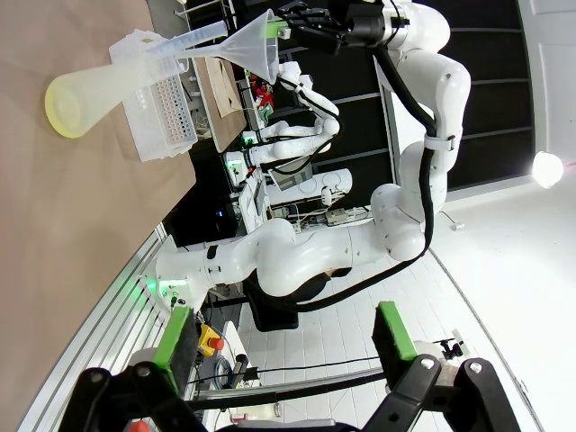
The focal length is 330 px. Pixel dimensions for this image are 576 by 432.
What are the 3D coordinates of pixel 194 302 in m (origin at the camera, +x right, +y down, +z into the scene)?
(-0.260, 0.230, 0.877)

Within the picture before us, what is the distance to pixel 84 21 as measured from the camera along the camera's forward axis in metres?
0.45

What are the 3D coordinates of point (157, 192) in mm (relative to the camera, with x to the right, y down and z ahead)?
(-292, -66, 696)

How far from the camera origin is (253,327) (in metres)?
3.29

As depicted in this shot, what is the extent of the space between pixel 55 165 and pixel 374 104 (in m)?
4.74

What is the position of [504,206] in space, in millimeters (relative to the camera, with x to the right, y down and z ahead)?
(3109, -215, 3938)

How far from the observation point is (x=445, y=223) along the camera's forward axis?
4.06m

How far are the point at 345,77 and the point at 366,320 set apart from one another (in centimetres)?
333.0

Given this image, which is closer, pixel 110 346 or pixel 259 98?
pixel 110 346

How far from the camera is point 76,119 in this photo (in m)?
0.38

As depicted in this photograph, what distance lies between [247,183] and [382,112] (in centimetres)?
323.5

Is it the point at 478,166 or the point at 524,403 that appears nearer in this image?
the point at 524,403

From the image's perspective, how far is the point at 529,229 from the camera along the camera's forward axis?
3.33m

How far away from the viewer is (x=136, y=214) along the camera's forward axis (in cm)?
58.9

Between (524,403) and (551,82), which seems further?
(551,82)

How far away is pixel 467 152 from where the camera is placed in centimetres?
441.8

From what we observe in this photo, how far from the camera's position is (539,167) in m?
3.63

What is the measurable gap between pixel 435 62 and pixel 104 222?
1.940ft

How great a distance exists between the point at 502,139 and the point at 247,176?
14.586ft

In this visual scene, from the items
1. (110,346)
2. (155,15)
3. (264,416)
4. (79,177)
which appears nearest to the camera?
(79,177)

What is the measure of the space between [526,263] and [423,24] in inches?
137.58

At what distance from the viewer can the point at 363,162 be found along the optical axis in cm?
488.6

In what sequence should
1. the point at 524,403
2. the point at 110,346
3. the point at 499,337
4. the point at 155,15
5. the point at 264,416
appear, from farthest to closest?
the point at 155,15, the point at 499,337, the point at 524,403, the point at 264,416, the point at 110,346
